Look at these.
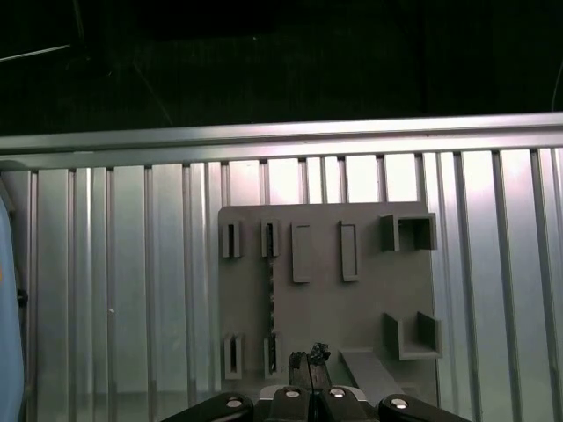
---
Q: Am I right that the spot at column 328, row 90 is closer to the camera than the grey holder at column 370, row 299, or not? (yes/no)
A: No
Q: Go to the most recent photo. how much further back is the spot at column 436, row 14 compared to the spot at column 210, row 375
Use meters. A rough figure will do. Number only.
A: 0.84
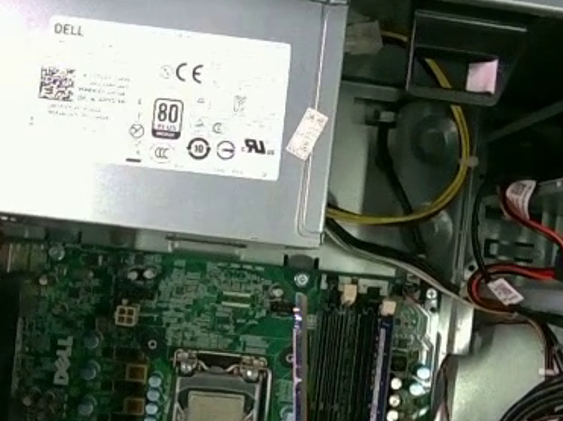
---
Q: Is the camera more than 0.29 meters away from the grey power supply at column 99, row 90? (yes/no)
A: No
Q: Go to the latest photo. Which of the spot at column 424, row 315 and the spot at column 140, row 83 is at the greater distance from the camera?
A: spot at column 424, row 315
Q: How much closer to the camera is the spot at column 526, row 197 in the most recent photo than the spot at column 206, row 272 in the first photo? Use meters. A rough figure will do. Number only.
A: 0.07
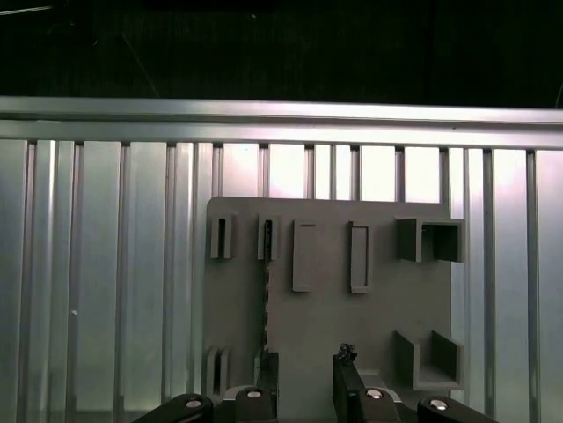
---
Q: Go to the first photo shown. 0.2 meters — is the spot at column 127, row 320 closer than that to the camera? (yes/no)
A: No
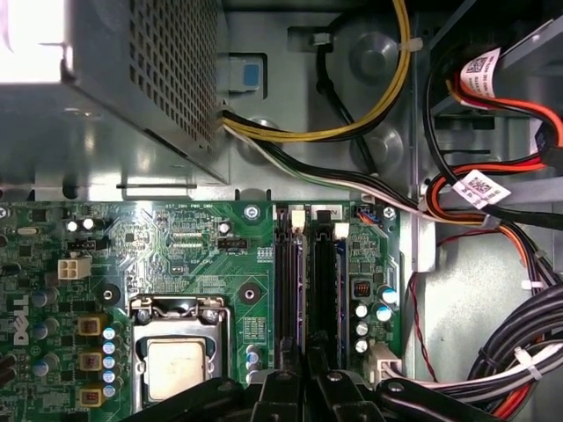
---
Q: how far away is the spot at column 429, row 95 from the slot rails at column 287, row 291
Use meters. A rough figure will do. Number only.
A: 0.11
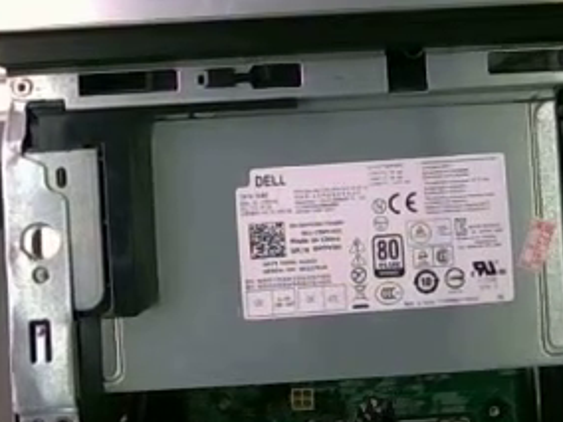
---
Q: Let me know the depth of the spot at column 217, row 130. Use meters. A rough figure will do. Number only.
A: 0.22
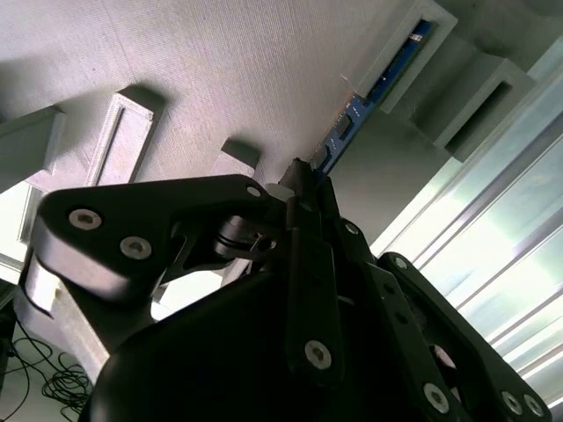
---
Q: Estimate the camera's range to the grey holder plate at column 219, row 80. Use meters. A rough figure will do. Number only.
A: 0.14
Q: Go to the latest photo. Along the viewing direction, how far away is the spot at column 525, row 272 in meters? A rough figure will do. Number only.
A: 0.19
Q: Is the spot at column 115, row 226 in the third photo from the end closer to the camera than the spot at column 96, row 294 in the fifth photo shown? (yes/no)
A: Yes
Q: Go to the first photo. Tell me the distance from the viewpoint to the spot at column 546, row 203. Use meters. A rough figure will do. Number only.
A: 0.35
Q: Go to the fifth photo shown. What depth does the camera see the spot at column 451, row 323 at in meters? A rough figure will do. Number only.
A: 0.22
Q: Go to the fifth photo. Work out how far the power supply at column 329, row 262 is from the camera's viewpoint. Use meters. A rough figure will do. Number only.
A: 0.22
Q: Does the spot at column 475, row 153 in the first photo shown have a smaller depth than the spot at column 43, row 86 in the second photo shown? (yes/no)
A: No
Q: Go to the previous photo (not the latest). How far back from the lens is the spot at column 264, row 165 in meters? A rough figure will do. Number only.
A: 0.22
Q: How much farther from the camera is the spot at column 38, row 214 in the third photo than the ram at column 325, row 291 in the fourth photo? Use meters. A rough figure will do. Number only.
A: 0.12
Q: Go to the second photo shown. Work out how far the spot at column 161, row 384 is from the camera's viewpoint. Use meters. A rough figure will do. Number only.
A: 0.31
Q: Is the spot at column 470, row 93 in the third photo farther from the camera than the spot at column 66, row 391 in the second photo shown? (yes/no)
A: Yes
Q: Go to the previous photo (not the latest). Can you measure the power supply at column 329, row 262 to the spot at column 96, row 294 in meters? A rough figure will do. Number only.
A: 0.06
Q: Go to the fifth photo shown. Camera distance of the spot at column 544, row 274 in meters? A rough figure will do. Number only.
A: 0.22
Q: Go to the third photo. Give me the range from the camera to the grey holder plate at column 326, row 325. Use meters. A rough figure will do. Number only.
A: 0.29
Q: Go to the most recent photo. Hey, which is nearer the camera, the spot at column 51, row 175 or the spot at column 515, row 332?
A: spot at column 51, row 175
